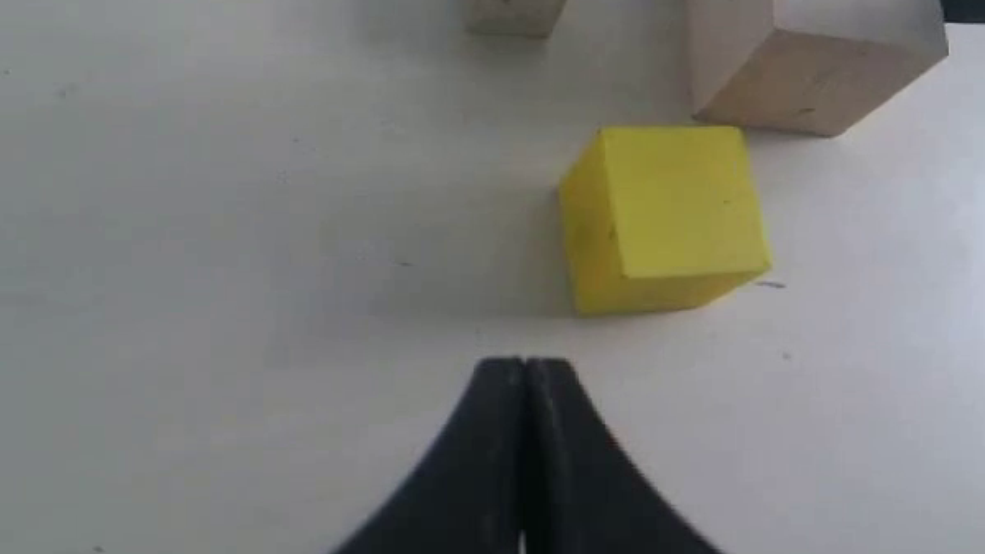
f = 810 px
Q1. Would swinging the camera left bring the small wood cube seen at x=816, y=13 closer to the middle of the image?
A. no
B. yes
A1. A. no

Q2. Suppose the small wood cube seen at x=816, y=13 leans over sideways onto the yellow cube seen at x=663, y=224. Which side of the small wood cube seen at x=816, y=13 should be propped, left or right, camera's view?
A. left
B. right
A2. A. left

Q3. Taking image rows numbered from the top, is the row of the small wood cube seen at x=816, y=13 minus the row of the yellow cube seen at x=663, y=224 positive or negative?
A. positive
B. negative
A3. B. negative

